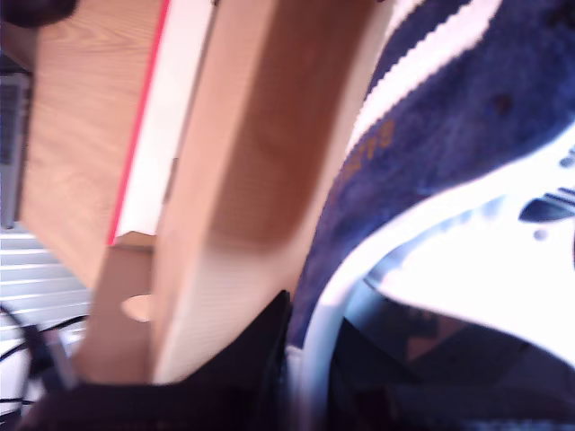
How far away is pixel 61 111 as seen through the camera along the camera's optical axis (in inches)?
21.98

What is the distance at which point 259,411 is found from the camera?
0.079 m

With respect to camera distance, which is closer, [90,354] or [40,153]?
[90,354]

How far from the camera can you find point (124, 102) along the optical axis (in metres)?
0.464

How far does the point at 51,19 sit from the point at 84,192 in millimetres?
275

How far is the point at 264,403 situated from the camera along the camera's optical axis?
0.083 meters

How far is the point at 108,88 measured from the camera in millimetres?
486

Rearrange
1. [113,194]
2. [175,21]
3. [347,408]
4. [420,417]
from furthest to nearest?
[113,194] → [175,21] → [347,408] → [420,417]

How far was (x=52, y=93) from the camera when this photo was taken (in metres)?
0.577

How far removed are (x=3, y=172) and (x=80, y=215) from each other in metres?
0.206

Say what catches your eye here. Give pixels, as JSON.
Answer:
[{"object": "shoe", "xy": [449, 135]}]

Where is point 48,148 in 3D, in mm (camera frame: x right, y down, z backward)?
(-342, -94, -576)

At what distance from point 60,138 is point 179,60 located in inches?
11.50

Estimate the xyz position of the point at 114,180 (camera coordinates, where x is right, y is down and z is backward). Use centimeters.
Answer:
(-20.2, -4.0, -46.6)

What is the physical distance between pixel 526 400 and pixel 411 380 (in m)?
0.027

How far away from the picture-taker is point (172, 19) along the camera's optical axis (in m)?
0.338

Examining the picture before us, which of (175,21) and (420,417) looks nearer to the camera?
(420,417)

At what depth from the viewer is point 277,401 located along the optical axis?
0.096 metres
